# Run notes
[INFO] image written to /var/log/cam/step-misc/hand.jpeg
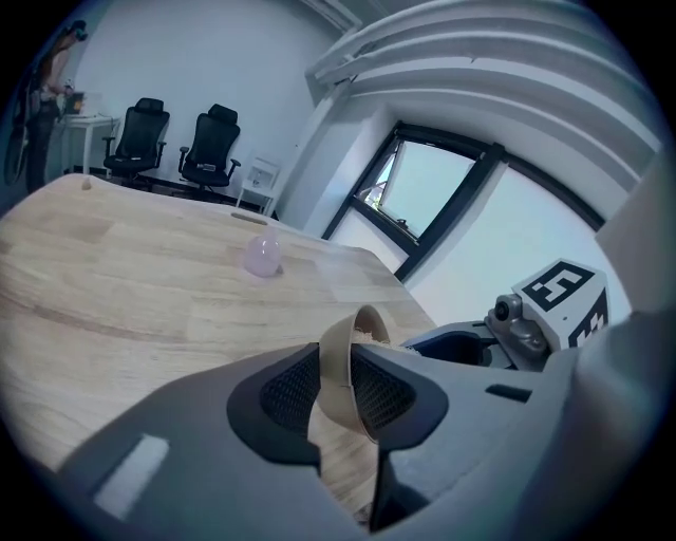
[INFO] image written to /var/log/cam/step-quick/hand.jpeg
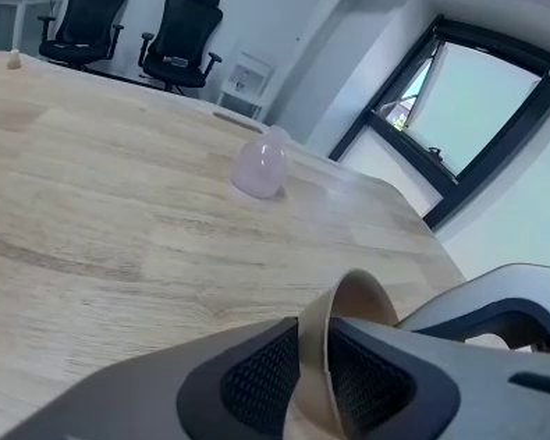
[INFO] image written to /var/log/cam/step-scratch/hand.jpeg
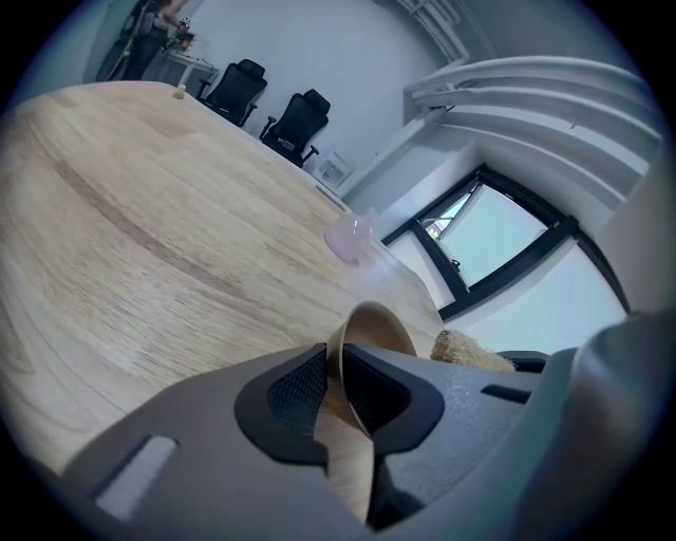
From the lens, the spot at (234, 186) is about 181 millimeters away.
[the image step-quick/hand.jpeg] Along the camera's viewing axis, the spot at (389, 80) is 1148 millimeters out.
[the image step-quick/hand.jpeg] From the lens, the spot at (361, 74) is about 1125 millimeters away.
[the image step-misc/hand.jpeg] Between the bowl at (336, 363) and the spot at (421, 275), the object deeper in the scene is the spot at (421, 275).
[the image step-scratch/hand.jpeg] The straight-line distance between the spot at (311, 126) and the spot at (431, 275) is 2020 millimeters.
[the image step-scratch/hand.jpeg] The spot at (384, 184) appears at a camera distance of 1597 millimeters.
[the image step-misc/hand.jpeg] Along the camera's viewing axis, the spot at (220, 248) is 295 millimeters out.
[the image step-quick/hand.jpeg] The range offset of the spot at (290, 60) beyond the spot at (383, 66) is 491 millimeters.
